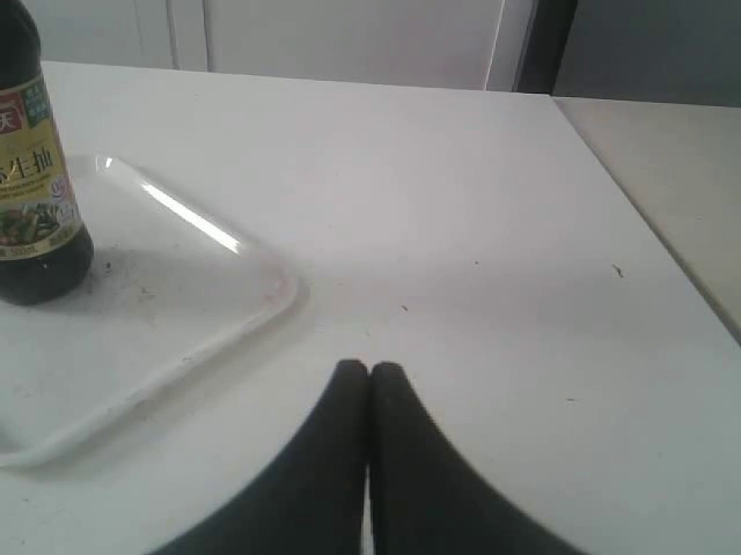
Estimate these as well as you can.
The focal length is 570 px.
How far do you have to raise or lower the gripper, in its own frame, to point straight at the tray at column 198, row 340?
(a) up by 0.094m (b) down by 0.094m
b
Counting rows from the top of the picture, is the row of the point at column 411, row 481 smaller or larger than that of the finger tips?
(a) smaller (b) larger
b
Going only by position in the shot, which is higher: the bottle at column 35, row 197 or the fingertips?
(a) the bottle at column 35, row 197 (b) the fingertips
a
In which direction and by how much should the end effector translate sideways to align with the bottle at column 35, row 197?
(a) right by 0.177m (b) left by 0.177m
b
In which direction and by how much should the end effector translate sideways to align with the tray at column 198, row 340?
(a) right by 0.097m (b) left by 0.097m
b
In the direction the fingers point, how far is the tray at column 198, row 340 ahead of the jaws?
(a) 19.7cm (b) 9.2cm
a
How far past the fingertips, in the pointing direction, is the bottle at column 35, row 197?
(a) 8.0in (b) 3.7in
a
